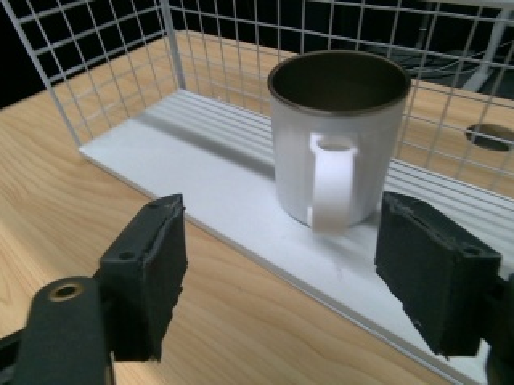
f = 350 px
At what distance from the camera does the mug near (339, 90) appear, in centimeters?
25.5 cm

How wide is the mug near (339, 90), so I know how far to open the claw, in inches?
2.9 in

